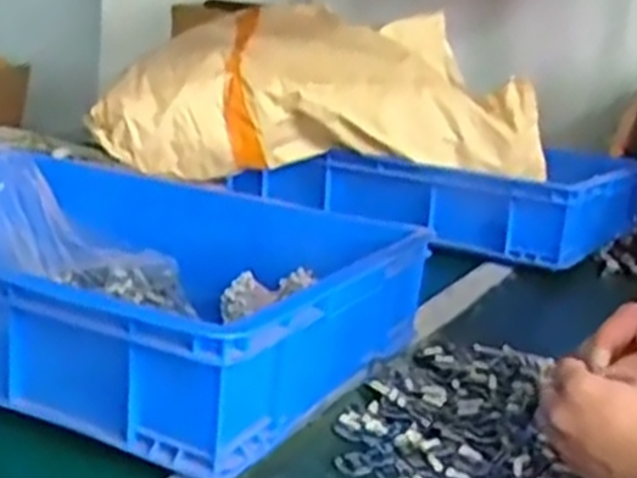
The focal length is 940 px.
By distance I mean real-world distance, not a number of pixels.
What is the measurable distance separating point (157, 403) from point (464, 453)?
0.254m

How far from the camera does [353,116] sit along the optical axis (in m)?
1.392

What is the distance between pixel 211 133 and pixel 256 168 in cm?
10.6

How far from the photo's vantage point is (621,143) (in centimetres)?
209.1

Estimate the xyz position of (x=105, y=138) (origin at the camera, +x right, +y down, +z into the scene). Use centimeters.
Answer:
(-30.4, -14.3, 132.6)

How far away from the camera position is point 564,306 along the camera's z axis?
1.368 m

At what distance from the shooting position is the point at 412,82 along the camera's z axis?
1402 mm

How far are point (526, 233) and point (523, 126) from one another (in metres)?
0.192

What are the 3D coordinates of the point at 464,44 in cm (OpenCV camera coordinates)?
(31.5, -42.0, 204.2)

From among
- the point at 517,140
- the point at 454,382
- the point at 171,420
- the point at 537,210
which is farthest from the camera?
the point at 517,140

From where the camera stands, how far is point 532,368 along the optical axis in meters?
0.965

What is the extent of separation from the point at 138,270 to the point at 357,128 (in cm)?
51.1

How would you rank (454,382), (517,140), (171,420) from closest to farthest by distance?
(171,420) < (454,382) < (517,140)

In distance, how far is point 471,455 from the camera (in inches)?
29.96

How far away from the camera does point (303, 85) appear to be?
1.348m

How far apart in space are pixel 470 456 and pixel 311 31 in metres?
0.800

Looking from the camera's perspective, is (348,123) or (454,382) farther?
(348,123)

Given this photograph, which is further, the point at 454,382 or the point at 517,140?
the point at 517,140

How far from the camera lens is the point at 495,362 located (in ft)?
3.177

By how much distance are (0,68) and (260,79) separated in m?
1.225

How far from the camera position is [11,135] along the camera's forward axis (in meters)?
1.751

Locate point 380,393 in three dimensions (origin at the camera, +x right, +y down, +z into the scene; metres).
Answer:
(0.055, 0.138, 0.848)

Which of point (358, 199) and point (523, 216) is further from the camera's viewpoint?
point (358, 199)
